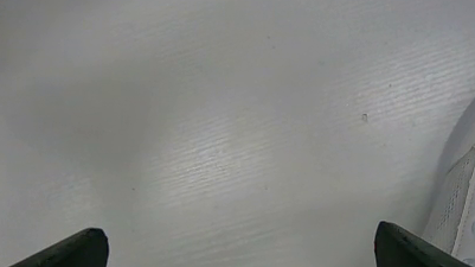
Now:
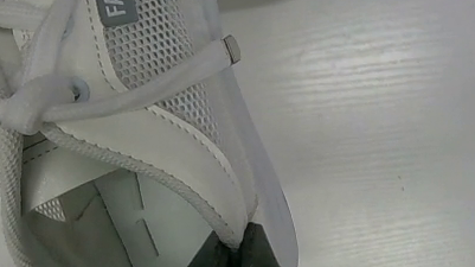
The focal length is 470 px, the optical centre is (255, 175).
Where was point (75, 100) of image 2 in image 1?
out of view
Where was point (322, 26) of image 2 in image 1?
out of view
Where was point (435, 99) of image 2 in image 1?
out of view
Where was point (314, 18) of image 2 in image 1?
out of view
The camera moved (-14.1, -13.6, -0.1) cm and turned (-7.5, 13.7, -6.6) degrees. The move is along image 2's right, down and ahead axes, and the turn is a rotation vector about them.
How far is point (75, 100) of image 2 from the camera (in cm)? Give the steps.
Match in image 1: out of view, so can't triangulate
Depth by eye ≈ 12.2 cm
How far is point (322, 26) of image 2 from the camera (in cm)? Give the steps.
Match in image 1: out of view, so can't triangulate
Depth by eye ≈ 27.7 cm
